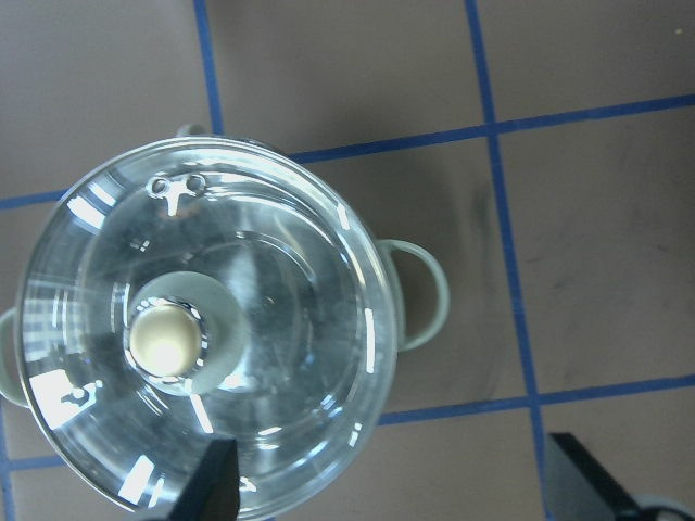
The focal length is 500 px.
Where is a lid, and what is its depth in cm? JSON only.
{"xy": [203, 246], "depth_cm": 35.0}
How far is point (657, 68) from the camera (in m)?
0.44
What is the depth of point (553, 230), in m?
0.45
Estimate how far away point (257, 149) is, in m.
0.32
